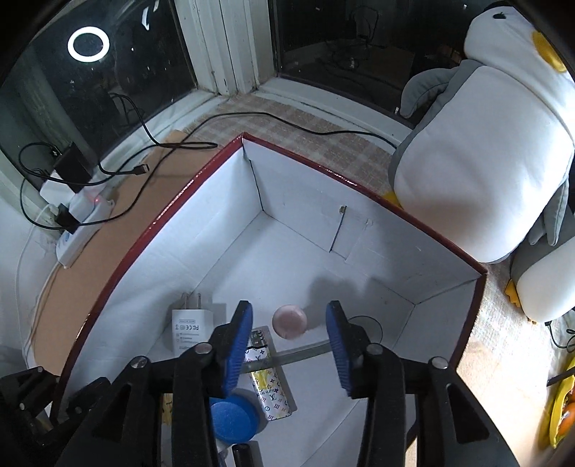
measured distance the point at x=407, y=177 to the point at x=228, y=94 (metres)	0.37
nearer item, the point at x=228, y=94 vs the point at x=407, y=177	point at x=407, y=177
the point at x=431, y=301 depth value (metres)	0.15
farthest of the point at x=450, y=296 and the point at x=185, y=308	point at x=185, y=308
